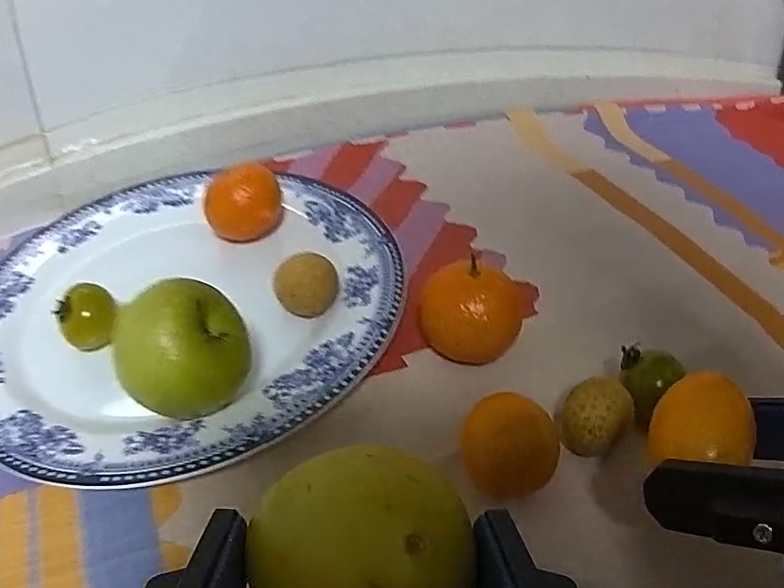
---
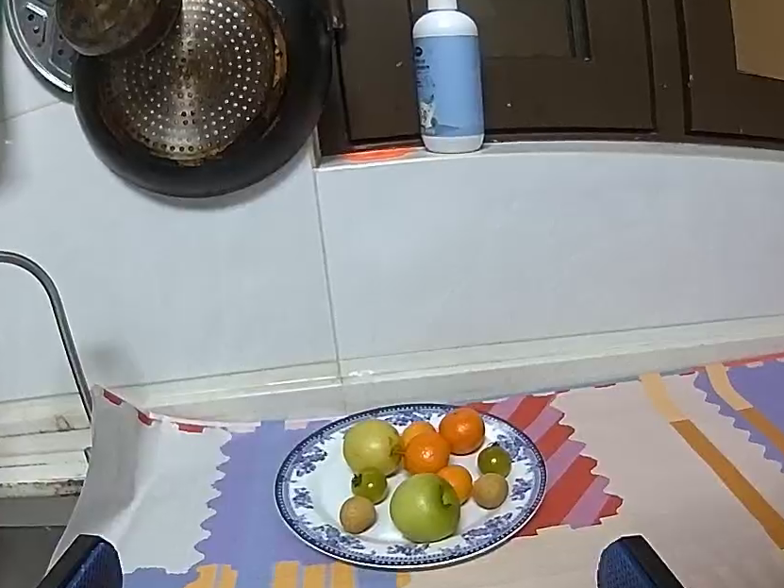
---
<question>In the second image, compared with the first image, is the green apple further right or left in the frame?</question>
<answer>right</answer>
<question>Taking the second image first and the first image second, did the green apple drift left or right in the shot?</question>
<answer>left</answer>
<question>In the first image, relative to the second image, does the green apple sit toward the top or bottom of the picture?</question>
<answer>top</answer>
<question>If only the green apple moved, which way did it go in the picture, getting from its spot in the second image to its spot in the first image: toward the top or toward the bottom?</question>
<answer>toward the top</answer>
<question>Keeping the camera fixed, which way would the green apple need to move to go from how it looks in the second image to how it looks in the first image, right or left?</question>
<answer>left</answer>
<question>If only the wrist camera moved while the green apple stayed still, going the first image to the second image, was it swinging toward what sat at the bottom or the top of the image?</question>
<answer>the top</answer>
